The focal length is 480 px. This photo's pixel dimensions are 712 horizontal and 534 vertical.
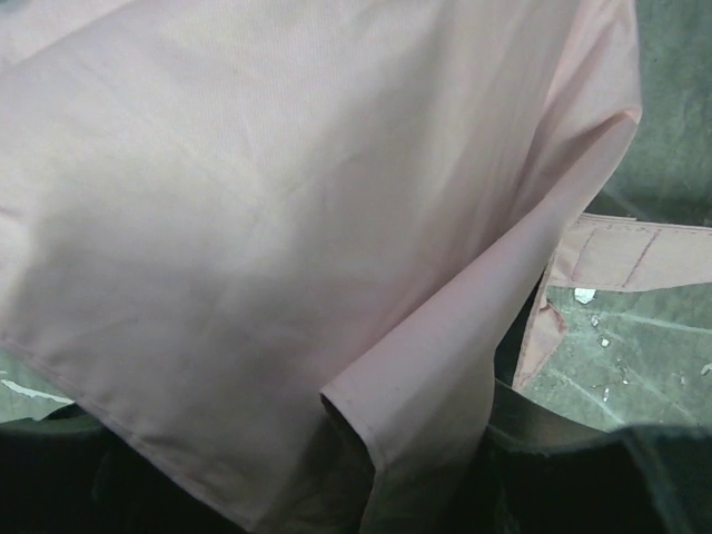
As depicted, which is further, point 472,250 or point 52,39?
point 472,250

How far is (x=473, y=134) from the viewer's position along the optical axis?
82 millimetres

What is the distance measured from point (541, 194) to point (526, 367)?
0.205 ft

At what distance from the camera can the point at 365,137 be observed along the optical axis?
0.07 metres

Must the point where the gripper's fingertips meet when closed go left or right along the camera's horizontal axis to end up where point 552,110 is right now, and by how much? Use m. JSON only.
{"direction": "right", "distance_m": 0.049}

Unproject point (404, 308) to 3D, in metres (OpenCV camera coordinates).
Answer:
(0.008, 0.007, 0.077)

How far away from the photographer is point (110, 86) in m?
0.06

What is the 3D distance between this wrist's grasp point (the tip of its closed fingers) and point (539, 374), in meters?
0.07

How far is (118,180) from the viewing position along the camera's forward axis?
60 mm

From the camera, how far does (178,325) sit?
62 millimetres

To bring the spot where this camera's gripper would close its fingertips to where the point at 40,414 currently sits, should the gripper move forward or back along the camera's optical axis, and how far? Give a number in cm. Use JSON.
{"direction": "forward", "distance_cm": 2.3}

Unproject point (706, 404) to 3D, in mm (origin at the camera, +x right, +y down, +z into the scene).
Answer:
(111, 43, 151)

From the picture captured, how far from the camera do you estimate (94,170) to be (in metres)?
0.06

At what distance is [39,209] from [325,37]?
43 millimetres

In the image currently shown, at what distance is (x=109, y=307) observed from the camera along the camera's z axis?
0.06 m

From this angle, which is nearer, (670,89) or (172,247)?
(172,247)

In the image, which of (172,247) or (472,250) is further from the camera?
(472,250)

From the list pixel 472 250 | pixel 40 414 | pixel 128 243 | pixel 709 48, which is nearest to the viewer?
pixel 128 243

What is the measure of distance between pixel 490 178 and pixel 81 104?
0.07m

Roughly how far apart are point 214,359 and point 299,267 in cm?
1.7

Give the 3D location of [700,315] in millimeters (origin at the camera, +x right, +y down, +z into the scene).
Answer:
(104, 15, 145)

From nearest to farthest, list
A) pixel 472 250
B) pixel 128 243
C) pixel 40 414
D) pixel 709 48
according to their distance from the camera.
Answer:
pixel 128 243
pixel 472 250
pixel 709 48
pixel 40 414

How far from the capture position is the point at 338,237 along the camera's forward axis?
0.07 metres

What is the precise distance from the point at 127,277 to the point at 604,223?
0.11m

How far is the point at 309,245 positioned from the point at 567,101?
68 millimetres

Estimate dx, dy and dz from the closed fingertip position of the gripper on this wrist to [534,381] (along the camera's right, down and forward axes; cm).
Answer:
(6.5, 1.8, 0.3)

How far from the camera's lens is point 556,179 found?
98 mm
